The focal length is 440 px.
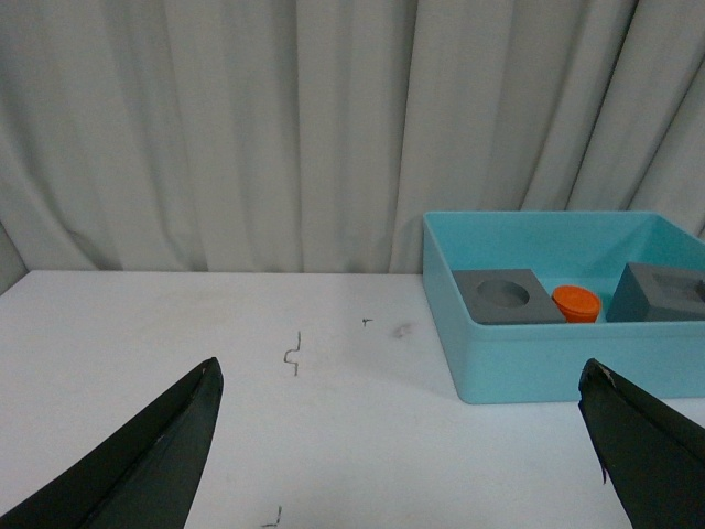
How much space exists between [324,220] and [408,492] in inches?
13.13

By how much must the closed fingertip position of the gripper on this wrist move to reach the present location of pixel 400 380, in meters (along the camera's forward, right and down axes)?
(0.344, 0.040, 0.090)

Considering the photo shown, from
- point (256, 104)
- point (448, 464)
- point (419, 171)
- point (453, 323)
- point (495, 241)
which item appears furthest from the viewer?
point (495, 241)

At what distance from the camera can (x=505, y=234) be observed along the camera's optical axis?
56.9 cm

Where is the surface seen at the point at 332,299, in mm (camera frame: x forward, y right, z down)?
(564, -26, 36)

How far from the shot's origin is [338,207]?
1.815 ft

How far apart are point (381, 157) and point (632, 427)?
46.1 centimetres

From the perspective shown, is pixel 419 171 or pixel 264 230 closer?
pixel 419 171

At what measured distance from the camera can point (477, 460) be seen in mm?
369

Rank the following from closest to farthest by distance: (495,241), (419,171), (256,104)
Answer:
1. (256,104)
2. (419,171)
3. (495,241)

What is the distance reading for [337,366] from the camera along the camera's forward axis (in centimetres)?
46.3

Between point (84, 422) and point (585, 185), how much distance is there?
23.83 inches

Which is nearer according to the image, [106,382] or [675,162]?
[106,382]

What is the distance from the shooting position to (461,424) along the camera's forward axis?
1.311ft

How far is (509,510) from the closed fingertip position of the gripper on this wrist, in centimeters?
30.2

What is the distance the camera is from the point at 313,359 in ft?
1.54

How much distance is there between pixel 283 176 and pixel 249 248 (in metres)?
0.12

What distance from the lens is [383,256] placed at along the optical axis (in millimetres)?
603

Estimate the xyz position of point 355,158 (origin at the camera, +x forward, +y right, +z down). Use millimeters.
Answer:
(514, 3, -132)

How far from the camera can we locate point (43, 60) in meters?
0.46

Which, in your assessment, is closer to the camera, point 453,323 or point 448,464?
point 448,464

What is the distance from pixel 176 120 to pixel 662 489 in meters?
0.54

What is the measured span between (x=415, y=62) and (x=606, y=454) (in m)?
0.43

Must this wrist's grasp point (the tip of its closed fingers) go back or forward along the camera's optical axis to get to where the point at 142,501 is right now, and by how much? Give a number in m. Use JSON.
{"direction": "back", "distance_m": 0.032}

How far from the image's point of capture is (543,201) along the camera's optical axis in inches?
21.83

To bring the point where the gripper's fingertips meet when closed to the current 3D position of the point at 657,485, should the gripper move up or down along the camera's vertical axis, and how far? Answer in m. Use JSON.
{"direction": "down", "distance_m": 0.017}

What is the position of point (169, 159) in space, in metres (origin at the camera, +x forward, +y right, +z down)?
(0.524, -0.220, -0.134)
